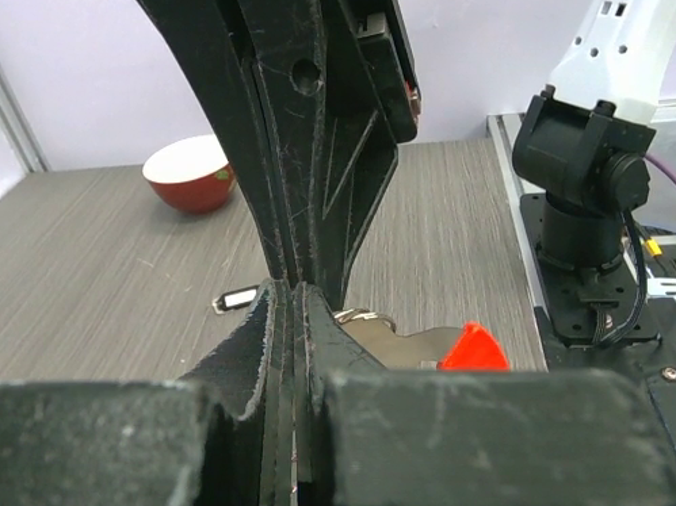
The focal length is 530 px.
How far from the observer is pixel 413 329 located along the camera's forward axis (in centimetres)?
44.4

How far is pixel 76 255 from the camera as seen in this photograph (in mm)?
603

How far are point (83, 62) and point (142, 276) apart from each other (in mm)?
387

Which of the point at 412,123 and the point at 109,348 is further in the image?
the point at 109,348

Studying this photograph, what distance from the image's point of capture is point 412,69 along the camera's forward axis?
0.188 m

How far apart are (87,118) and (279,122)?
75.9cm

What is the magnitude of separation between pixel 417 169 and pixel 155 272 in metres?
0.328

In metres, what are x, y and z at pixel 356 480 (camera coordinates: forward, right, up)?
(0.032, 0.001, -0.013)

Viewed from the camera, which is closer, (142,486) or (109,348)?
(142,486)

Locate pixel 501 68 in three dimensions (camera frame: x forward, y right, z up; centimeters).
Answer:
(68.5, 21.0, 23.8)

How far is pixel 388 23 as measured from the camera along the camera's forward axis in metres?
0.172

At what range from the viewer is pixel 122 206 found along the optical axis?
2.233 ft

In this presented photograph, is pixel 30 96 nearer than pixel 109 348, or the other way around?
pixel 109 348

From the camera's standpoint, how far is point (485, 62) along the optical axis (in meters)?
0.681

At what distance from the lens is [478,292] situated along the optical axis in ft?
1.539

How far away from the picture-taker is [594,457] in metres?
0.033

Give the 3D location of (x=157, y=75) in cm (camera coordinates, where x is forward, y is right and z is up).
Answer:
(72.8, -25.6, 25.3)

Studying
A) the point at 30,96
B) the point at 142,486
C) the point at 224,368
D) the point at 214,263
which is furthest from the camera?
the point at 30,96

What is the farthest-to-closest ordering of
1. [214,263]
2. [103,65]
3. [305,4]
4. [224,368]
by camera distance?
1. [103,65]
2. [214,263]
3. [305,4]
4. [224,368]

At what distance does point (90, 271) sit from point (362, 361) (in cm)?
55.7

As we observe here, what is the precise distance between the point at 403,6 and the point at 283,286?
23.47 inches

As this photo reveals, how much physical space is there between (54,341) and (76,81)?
0.446 m

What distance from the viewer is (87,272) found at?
570mm
